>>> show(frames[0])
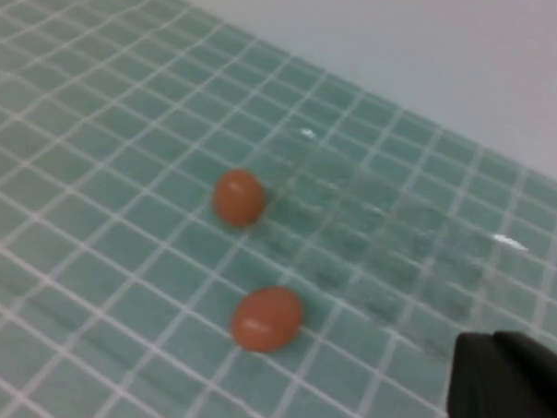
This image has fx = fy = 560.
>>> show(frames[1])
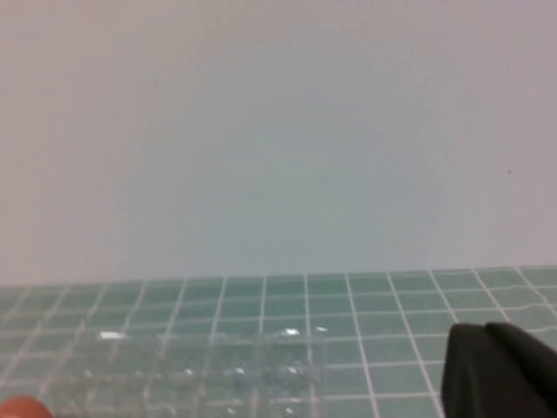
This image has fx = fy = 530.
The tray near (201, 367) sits 45.5cm from the camera.
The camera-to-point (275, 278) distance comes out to 58.4cm.
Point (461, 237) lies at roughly 56.5cm from the camera.
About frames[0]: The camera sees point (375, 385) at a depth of 40.1cm.
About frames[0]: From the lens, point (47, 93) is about 54.6cm away.
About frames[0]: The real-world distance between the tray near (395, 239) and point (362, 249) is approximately 3.4cm.
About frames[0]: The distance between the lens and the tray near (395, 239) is 49.1cm.
